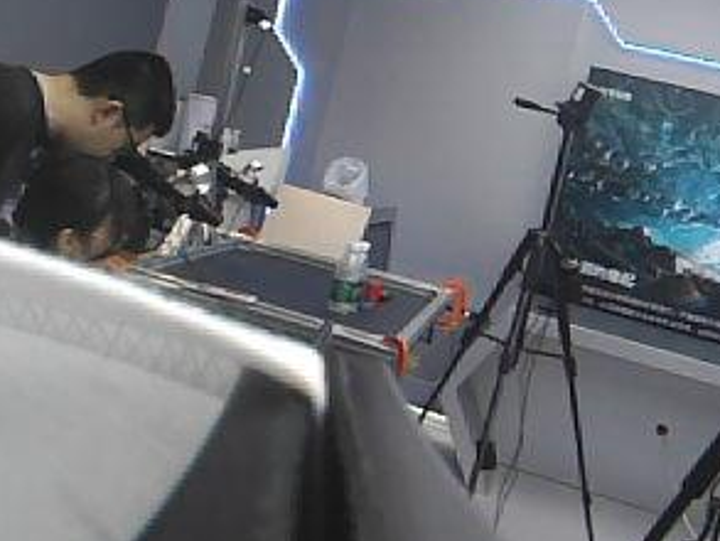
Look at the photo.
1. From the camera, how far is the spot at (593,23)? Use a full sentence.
Looking through the camera, the spot at (593,23) is about 497.4 cm away.
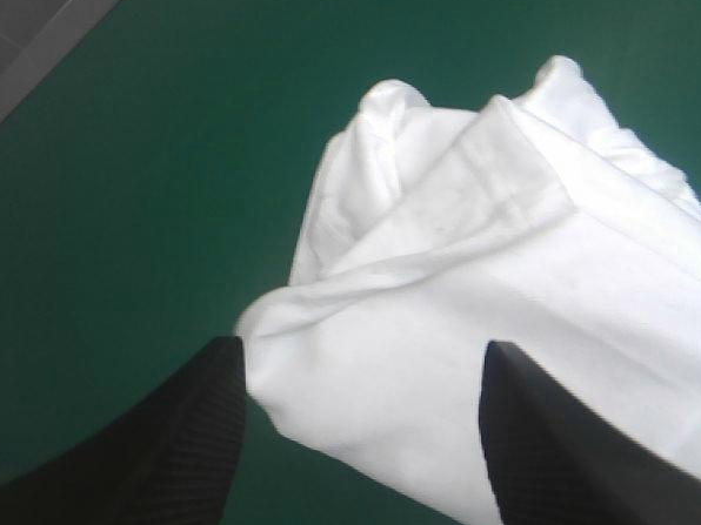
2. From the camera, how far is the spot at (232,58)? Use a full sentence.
Looking through the camera, the spot at (232,58) is about 39.6 cm away.
